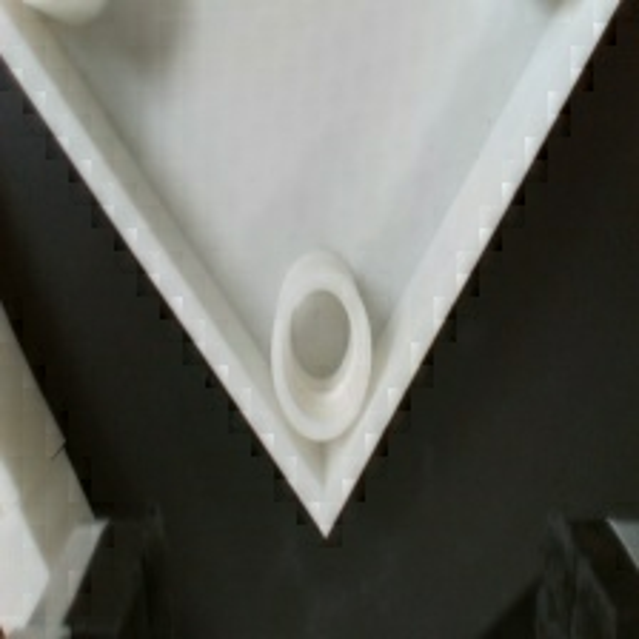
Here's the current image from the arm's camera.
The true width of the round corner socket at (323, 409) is 3.3 cm.
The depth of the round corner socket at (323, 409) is 15.9 cm.
